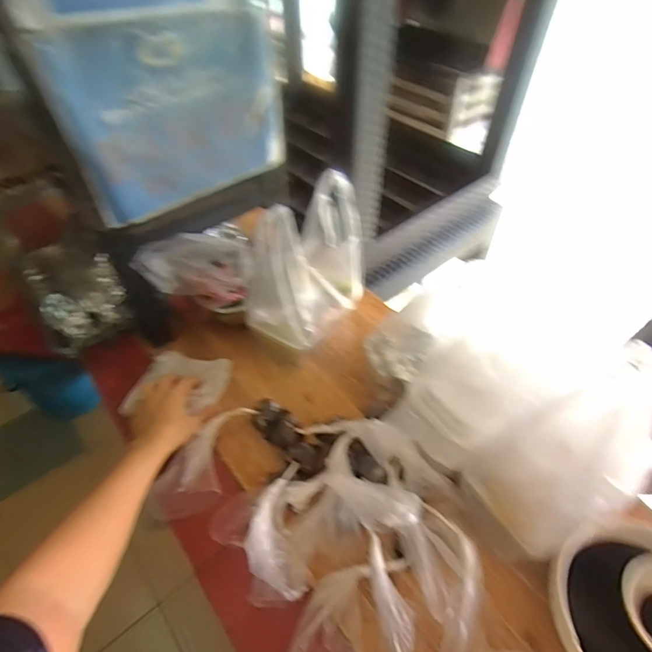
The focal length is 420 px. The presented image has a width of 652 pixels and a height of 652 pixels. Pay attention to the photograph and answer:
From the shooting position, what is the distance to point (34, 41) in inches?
15.36

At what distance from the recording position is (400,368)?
2.053ft

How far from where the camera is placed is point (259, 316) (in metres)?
0.649

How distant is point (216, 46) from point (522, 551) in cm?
68.8

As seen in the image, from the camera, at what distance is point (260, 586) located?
47.0cm

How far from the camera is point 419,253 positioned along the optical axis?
1.009 meters

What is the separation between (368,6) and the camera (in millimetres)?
565

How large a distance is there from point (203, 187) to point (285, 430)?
0.365 m

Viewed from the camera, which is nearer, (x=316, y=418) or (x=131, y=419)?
(x=131, y=419)

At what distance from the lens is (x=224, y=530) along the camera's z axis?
1.727ft

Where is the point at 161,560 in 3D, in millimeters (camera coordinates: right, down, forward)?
(-475, 676, 1212)

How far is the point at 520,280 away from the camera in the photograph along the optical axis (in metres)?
1.060

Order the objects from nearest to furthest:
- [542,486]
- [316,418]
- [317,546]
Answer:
[542,486]
[317,546]
[316,418]

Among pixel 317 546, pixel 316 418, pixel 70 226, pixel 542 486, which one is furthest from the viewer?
pixel 70 226

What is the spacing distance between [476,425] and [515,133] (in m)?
0.822

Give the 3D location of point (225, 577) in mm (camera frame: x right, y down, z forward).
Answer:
(-119, 299, 500)

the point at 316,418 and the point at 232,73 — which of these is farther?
the point at 316,418

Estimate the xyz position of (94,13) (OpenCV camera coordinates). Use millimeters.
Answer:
(-222, -299, 402)

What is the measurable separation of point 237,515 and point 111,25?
1.874 feet

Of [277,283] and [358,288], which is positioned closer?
[277,283]

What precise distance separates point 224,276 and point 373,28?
1.375ft

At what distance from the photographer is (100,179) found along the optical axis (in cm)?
50.8

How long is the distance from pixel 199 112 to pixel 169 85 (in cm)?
4.7
